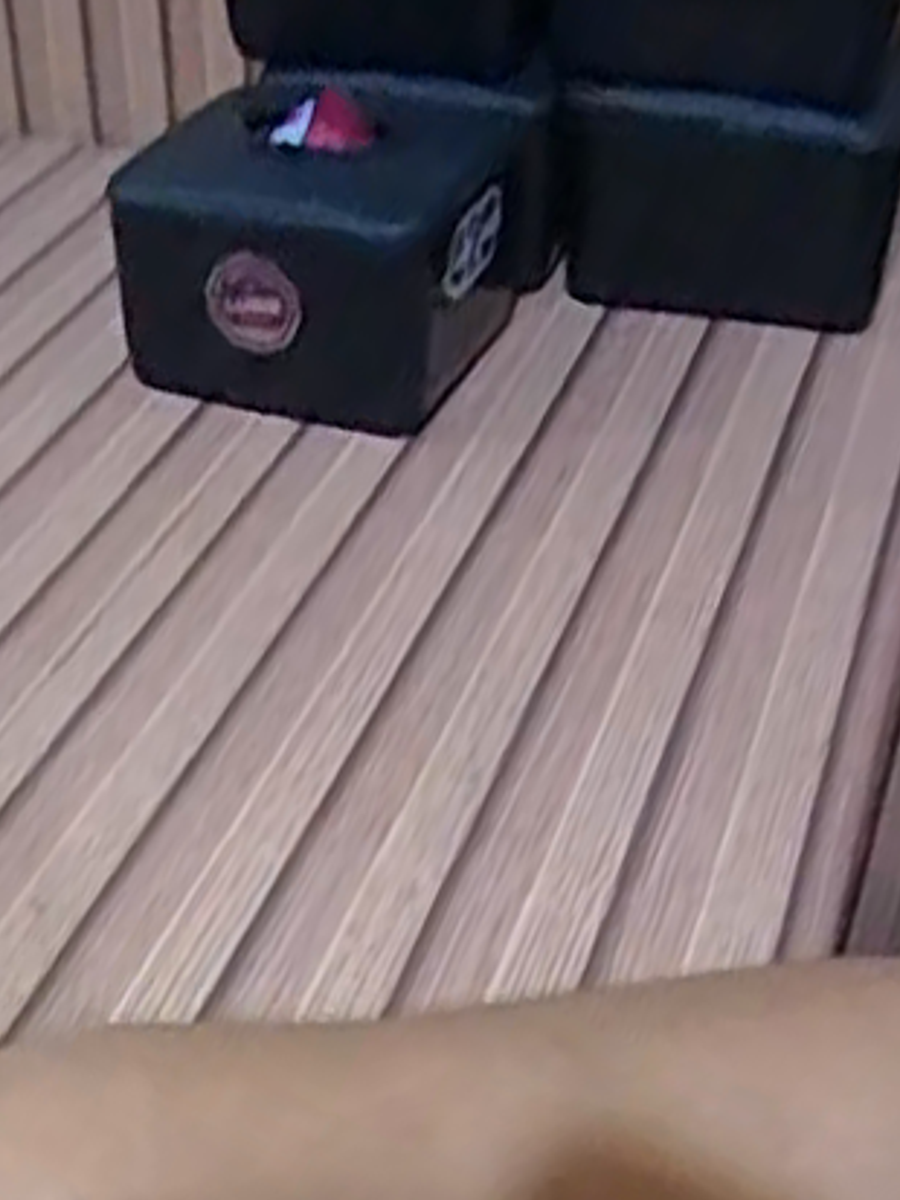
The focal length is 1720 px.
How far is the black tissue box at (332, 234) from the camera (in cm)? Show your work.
Opposite edges: (113, 254), (554, 254)
True size: about 17.0 cm
Apparent size = 554 - 113 = 441 px
Distance from the camera = focal length * true size / apparent size = 1720 * 17.0 / 441 = 66.3 cm
